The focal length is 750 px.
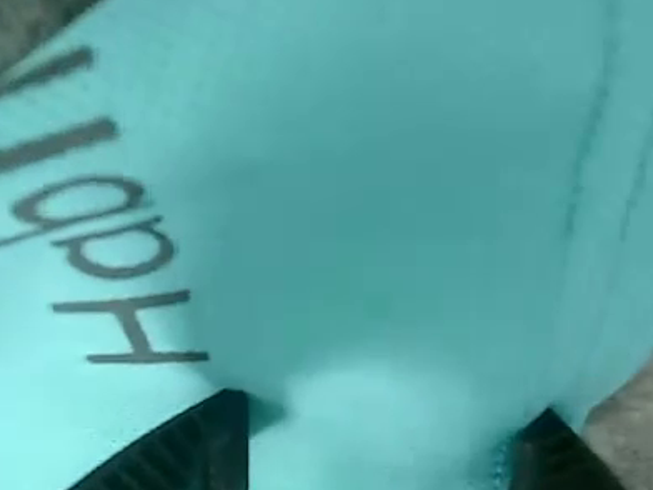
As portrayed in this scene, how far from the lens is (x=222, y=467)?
0.117 m

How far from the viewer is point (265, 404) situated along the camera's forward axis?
13.1cm

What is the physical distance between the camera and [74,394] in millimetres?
133

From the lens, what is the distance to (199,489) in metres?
0.110

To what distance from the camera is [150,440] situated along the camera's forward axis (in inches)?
4.41

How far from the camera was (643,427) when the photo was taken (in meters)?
0.129

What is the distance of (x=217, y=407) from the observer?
124 mm

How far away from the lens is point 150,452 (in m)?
0.110
